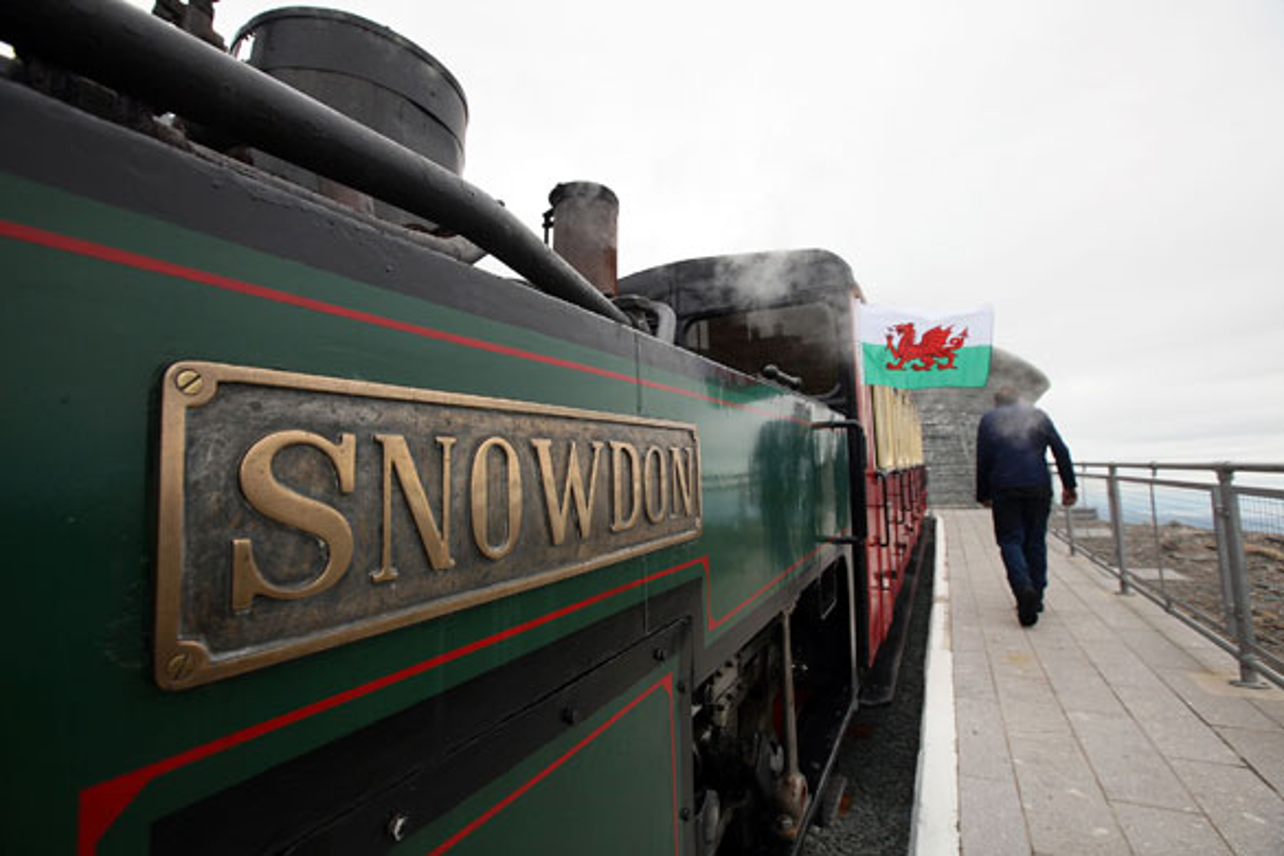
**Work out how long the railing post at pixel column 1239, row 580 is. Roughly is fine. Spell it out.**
one hundred eighteen centimetres

